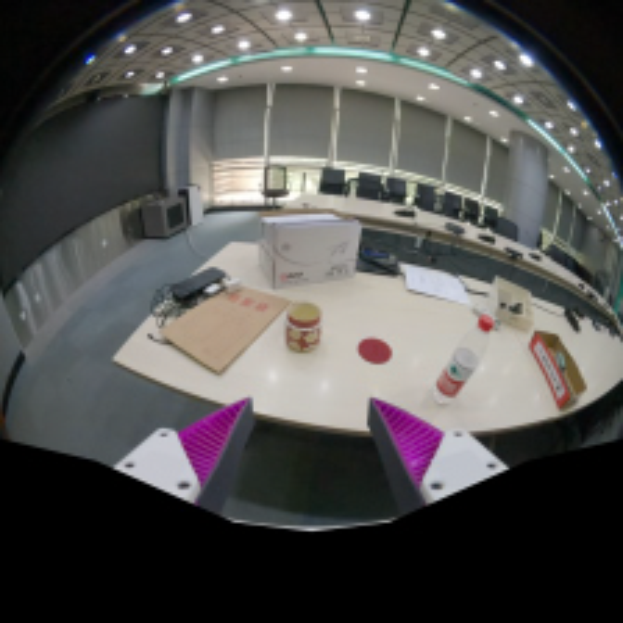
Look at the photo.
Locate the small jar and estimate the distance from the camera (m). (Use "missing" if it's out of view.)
<301, 329>, 0.54m
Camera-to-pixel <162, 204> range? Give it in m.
2.87m
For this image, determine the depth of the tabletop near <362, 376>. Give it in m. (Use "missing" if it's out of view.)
0.53m
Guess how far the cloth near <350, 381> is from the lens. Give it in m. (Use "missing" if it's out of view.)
missing
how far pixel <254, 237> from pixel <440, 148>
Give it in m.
4.56m
